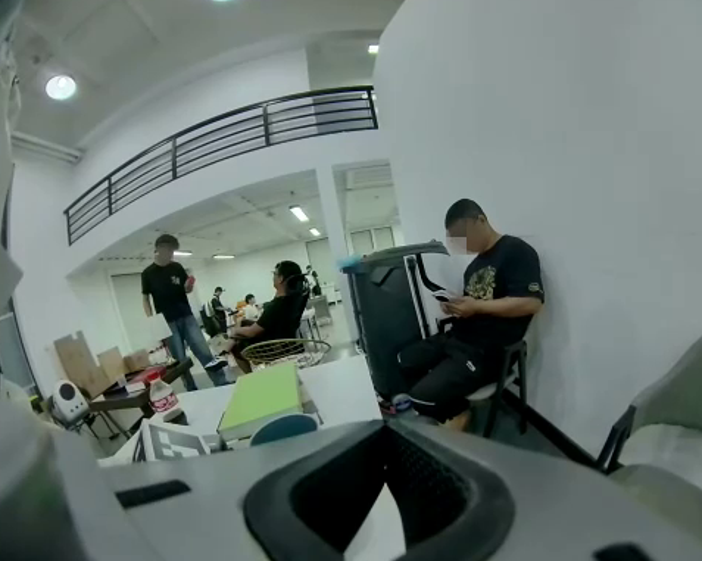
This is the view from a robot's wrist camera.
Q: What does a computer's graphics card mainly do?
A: A graphics card mainly processes and produces the images shown on the screen.
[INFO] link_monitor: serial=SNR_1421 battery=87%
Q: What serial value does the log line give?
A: The log line gives the serial as SNR_1421.
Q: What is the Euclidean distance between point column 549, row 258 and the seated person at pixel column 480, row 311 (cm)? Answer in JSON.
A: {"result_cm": 39.0}
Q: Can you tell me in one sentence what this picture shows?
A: It shows a bright, white-walled indoor workspace with a railed upper level, where several people are sitting or standing around desks and chairs.
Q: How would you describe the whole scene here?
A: This is a wide, distorted view of a white room with a black-railed balcony above and an open office area behind. A man in dark clothes sits by the wall on the right looking at something in his hands, while another stands on the left near someone leaning back in a chair. In front are a white table with a green item on it, a bottle with a red cap, and a dark gripper-like shape at the bottom edge.
